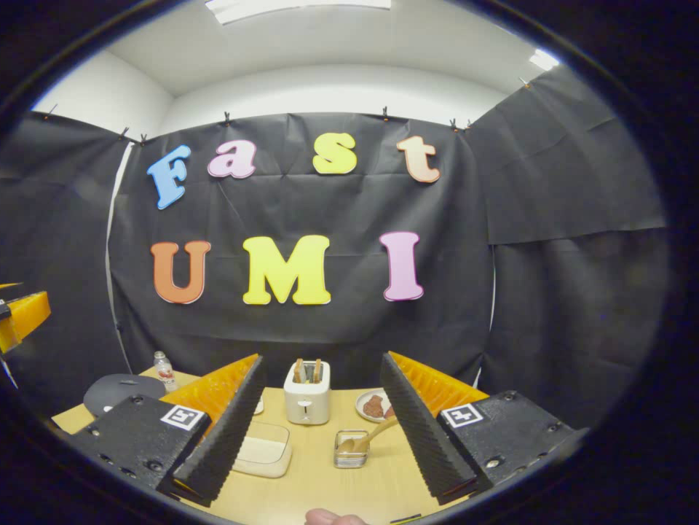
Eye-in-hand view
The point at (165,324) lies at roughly 81 cm from the camera.
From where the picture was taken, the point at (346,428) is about 52 cm away.
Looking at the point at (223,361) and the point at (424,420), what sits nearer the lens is the point at (424,420).
